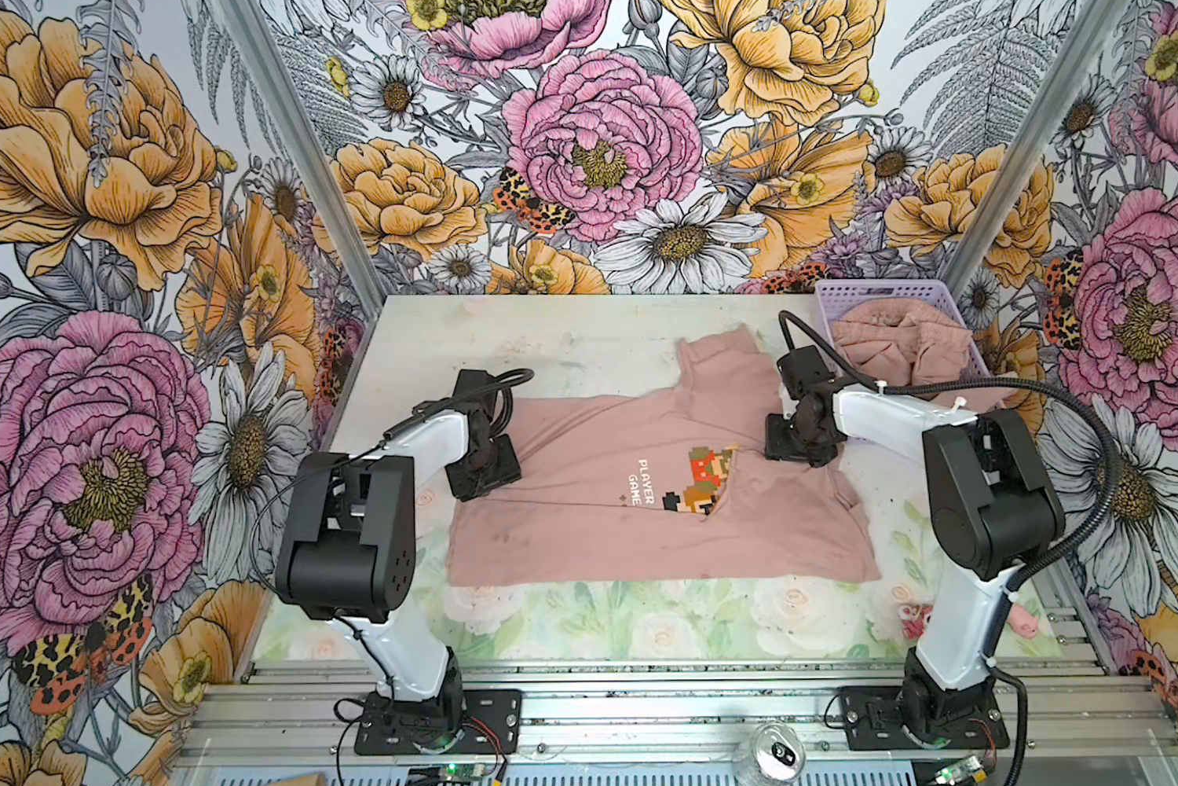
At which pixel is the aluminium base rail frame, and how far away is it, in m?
(1070, 717), 0.774 m
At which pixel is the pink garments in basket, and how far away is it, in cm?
(895, 340), 107.4 cm
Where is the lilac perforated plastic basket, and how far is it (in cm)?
(833, 295), 118.0 cm
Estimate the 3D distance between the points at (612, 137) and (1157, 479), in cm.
91.8
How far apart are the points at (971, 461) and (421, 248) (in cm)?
101.8
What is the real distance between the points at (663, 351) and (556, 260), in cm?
28.7
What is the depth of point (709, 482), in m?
0.97
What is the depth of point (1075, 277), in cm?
91.9
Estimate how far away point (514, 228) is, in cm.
114.1
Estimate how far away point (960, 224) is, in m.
1.15
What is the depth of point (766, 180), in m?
1.06
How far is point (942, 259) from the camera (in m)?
1.22
